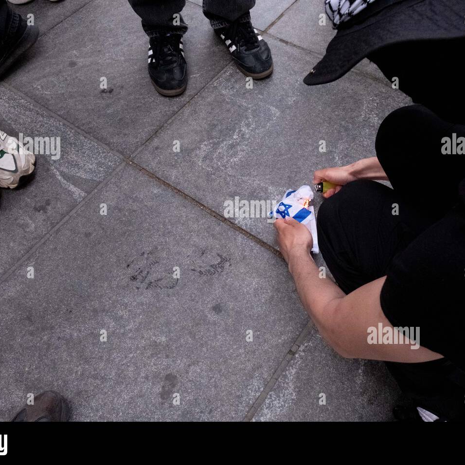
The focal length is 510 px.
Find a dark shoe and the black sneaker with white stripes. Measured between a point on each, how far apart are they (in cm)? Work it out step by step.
Dark shoe: pixel (2, 54), depth ~ 176.2 cm
Black sneaker with white stripes: pixel (167, 64), depth ~ 170.2 cm
Offset across the image ~ 58.0 cm
Depth offset = 176.2 - 170.2 = 6.0 cm
Total distance = sqrt(offset across the image**2 + depth offset**2) = sqrt(58.0**2 + 6.0**2) = 58.3 cm
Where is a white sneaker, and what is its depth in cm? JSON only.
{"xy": [2, 157], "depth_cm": 146.5}
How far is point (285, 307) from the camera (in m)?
1.31
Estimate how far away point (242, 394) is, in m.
1.20
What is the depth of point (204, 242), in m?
1.41
